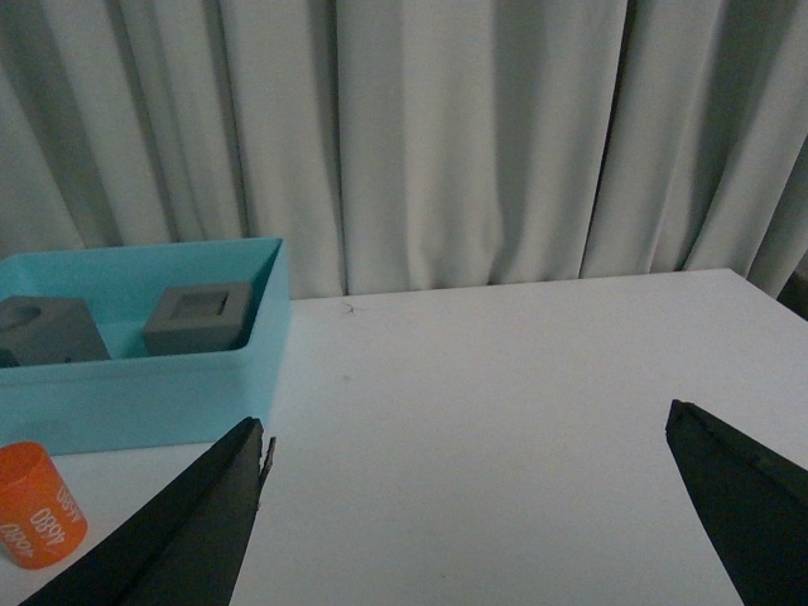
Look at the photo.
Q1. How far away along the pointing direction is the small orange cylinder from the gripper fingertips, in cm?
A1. 14.6 cm forward.

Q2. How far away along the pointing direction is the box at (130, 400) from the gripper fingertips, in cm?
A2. 24.9 cm forward.

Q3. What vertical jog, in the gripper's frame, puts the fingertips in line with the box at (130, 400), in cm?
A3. Go 20.8 cm down.

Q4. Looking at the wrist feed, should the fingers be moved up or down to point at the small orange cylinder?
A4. Nudge it down.

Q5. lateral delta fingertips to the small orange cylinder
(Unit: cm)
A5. About 25.8 cm to the left, I think.

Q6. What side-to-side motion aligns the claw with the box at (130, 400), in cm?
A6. 24.0 cm to the left, more or less.

